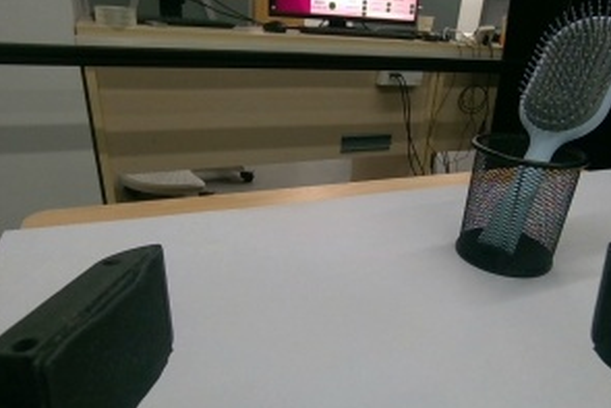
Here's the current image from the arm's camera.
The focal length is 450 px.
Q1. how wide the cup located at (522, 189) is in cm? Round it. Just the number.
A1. 8

